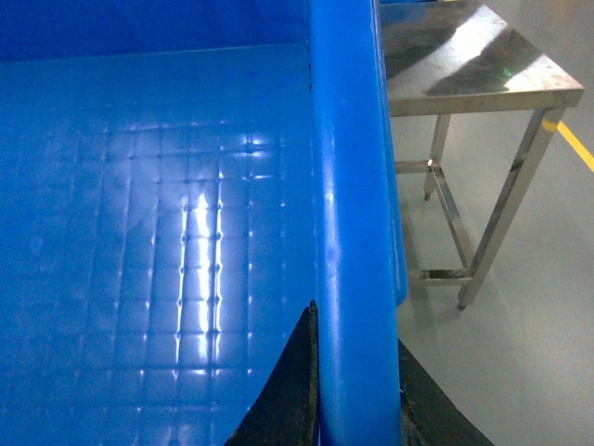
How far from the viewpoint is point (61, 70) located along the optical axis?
284 millimetres

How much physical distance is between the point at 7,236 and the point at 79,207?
5.1 centimetres

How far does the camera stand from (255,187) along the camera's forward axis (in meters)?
0.254

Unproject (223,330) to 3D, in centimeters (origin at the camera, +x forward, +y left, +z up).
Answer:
(23.0, 5.0, -6.1)

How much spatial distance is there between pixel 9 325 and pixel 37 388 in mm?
46

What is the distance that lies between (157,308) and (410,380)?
203mm

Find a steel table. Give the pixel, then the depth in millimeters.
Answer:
(483, 65), 776 millimeters

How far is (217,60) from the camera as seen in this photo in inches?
10.92

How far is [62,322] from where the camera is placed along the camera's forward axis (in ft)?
0.778

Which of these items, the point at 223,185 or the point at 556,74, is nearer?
the point at 223,185

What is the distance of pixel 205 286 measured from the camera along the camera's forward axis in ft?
0.783

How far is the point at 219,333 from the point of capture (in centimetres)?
23.0

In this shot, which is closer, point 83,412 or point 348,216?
point 348,216

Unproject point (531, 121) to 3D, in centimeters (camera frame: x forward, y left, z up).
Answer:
(81.8, -50.4, 24.5)

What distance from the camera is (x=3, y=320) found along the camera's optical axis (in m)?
0.239

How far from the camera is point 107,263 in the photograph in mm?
246

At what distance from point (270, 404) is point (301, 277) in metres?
0.171

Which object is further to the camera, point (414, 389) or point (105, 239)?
point (105, 239)
